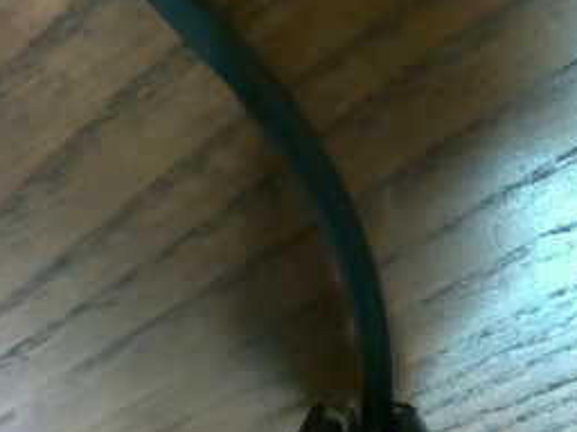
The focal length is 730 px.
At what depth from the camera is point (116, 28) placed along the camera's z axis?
0.076 m

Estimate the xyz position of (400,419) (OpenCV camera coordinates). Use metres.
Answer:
(0.014, 0.024, 0.088)

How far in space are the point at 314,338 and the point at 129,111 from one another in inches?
1.48

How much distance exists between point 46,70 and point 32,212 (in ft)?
0.062

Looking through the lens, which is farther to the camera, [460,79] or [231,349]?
[231,349]

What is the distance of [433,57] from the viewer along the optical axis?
73mm

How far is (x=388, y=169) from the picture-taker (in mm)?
81

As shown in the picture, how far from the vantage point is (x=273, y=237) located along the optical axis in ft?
0.288

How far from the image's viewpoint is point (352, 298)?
0.295 ft

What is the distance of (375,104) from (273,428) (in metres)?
0.054

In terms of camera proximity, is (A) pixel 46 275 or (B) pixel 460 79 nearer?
(B) pixel 460 79

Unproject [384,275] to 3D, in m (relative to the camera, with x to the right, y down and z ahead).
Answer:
(0.012, 0.007, 0.089)

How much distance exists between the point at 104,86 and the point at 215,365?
0.041 m

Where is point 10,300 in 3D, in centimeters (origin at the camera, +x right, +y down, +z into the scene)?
(-3.5, 1.1, 9.9)

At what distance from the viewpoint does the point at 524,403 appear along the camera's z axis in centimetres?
10.0

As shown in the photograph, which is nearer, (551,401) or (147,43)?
(147,43)

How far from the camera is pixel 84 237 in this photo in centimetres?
9.2

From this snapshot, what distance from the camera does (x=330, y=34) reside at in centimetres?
7.3

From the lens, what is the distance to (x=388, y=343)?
3.68 inches

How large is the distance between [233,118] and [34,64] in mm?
21
